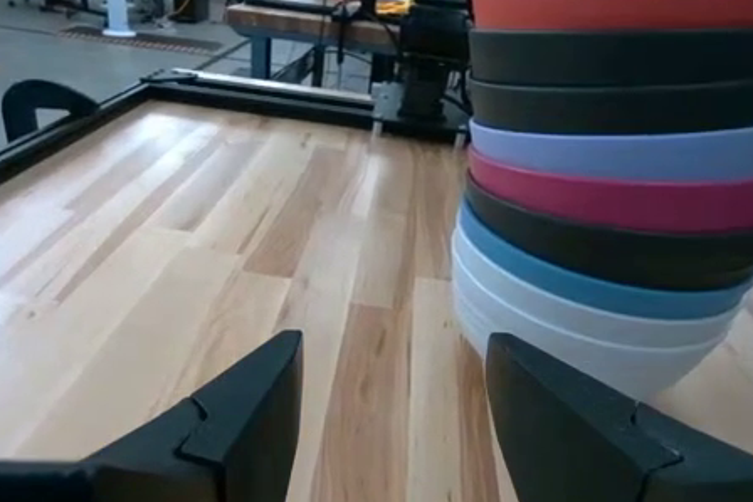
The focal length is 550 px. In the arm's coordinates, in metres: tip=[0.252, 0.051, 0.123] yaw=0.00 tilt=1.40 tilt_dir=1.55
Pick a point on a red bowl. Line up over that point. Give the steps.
Red bowl: pixel (626, 203)
Spot straight below the gripper: below the picture
Offset right in the picture ≈ 0.095 m
Offset up in the picture ≈ 0.107 m
Picture right, in the arm's axes = (cos(yaw), sin(yaw)) = (cos(0.00), sin(0.00)) = (1.000, 0.000)
Picture up, in the arm's axes = (-sin(yaw), cos(yaw)) = (0.000, 1.000)
Move = offset right × picture right + offset up × picture up = 0.095 × (1.000, 0.000) + 0.107 × (0.000, 1.000) = (0.095, 0.107) m
Target = tip + move = (0.252, 0.051) + (0.095, 0.107) = (0.347, 0.158) m
Length of the move = √(0.095² + 0.107²) = 0.143 m
Lined up before moving (within 0.02 m)? 0.143 ≥ 0.02, so no
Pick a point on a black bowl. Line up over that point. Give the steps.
Black bowl: pixel (663, 261)
Spot straight below the gripper: below the picture
Offset right in the picture ≈ 0.115 m
Offset up in the picture ≈ 0.102 m
Picture right, in the arm's axes = (cos(yaw), sin(yaw)) = (cos(0.00), sin(0.00)) = (1.000, 0.000)
Picture up, in the arm's axes = (-sin(yaw), cos(yaw)) = (0.000, 1.000)
Move = offset right × picture right + offset up × picture up = 0.115 × (1.000, 0.000) + 0.102 × (0.000, 1.000) = (0.115, 0.102) m
Target = tip + move = (0.252, 0.051) + (0.115, 0.102) = (0.367, 0.153) m
Length of the move = √(0.115² + 0.102²) = 0.154 m
Lined up before moving (within 0.02 m)? 0.154 ≥ 0.02, so no
